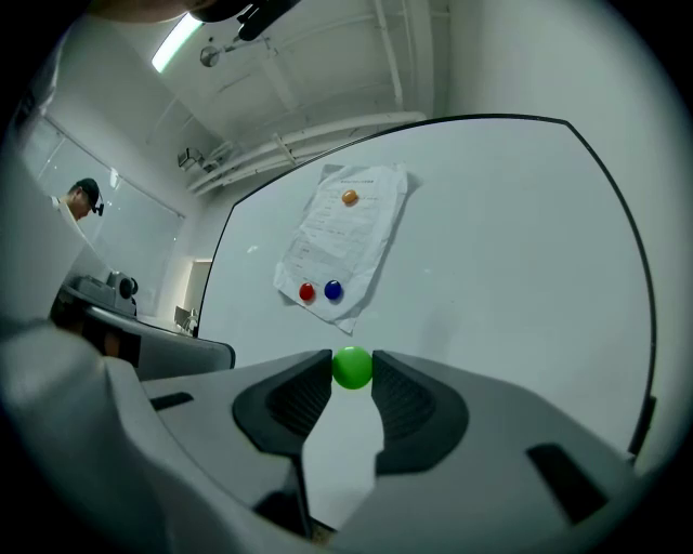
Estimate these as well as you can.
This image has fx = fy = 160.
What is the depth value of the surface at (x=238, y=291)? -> 0.392 meters.
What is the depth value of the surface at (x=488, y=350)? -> 0.139 meters.
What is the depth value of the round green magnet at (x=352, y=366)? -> 0.112 meters.
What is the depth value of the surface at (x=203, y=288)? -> 1.761 meters.
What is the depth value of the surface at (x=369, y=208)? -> 0.267 meters.
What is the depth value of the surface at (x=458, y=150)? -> 0.218 meters.
